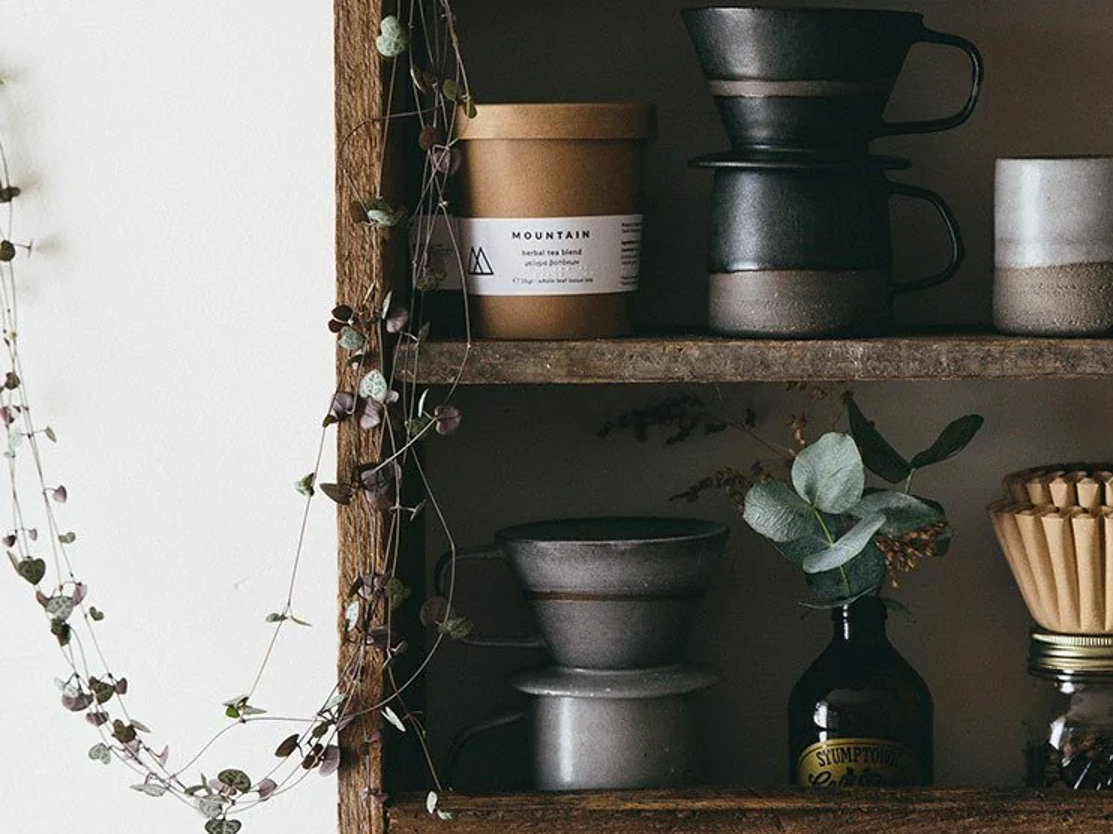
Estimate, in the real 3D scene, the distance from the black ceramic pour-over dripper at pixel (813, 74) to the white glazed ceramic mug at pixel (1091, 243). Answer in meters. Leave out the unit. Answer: 0.15
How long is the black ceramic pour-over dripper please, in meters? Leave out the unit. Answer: 0.13
